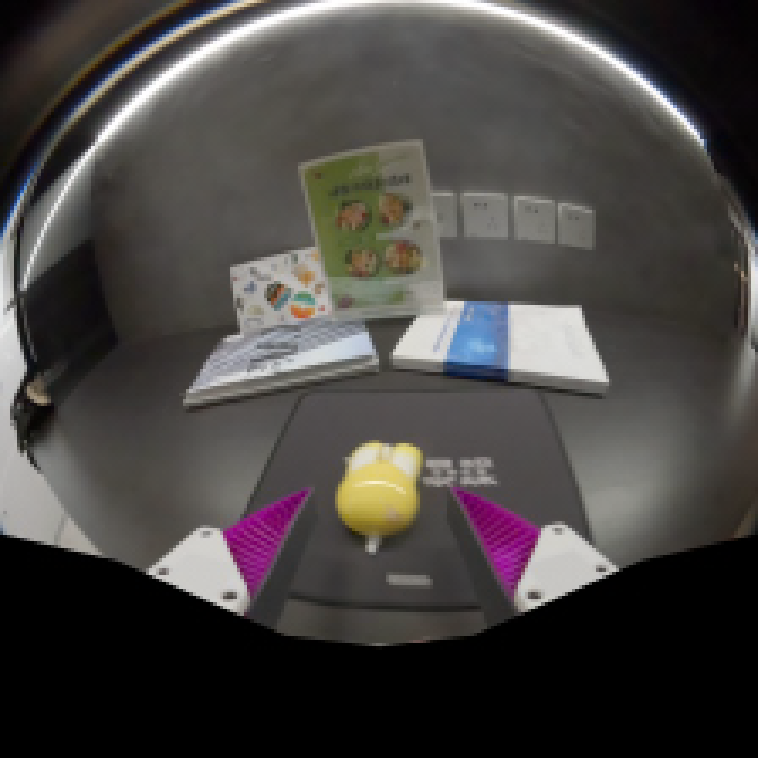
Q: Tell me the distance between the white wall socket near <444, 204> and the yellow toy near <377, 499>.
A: My estimate is 504 millimetres.
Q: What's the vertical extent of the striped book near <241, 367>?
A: It's 26 millimetres tall.
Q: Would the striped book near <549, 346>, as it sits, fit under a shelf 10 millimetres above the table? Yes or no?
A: no
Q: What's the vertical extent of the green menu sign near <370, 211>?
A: Its top is 308 millimetres up.
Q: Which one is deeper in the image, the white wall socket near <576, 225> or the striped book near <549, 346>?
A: I think the white wall socket.
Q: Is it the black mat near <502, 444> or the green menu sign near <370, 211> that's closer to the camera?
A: The black mat is nearer the lens.
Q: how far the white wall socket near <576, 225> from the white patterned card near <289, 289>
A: About 610 millimetres apart.
